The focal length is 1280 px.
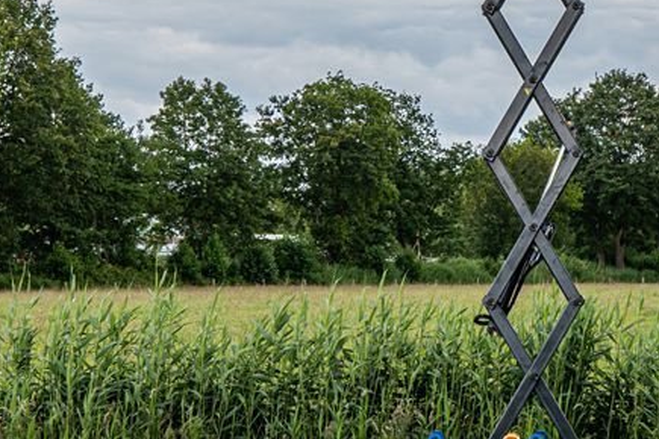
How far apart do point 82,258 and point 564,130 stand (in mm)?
47180

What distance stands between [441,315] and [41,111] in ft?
139

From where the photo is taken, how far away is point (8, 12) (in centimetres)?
5186

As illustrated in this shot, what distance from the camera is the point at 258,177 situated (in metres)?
59.1

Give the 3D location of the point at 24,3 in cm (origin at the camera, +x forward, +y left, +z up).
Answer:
(5300, 1216, 874)

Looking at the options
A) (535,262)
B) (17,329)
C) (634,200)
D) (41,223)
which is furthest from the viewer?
(634,200)

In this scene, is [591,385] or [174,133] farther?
[174,133]

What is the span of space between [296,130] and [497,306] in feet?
176

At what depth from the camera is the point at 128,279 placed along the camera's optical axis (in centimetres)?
5061

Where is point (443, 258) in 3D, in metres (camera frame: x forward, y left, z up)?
(62.95, -5.57, -1.90)

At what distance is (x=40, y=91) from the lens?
50.0 m

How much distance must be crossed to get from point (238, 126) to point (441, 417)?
5147 cm

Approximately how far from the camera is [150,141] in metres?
59.8

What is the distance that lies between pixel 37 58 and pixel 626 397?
44.4 metres

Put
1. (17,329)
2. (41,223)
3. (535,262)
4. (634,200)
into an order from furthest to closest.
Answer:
(634,200) > (41,223) > (17,329) > (535,262)

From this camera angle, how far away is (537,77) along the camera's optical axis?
8.03m

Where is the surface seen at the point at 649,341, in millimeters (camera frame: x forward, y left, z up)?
(9237, -2326, -898)

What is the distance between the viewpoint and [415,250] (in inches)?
2530

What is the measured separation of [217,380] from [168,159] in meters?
49.7

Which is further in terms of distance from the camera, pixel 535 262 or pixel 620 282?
pixel 620 282

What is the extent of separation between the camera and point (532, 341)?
935cm

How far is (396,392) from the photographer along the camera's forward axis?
30.7 feet

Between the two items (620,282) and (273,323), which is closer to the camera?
(273,323)
